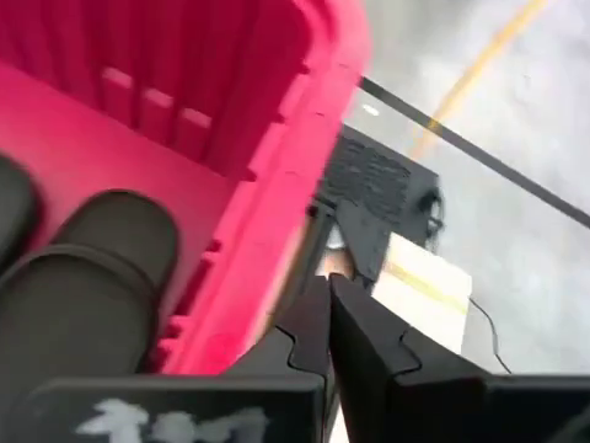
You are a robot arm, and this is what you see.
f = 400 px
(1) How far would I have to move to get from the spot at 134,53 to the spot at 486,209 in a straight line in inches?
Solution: About 66.2 inches apart.
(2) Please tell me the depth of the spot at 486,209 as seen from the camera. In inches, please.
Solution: It's 65.3 inches away.
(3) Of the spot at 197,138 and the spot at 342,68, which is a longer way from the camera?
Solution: The spot at 197,138 is farther.
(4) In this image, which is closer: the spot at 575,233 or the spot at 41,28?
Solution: The closer one is the spot at 41,28.
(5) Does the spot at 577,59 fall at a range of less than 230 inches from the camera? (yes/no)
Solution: Yes
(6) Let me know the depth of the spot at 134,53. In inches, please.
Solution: It's 9.1 inches away.
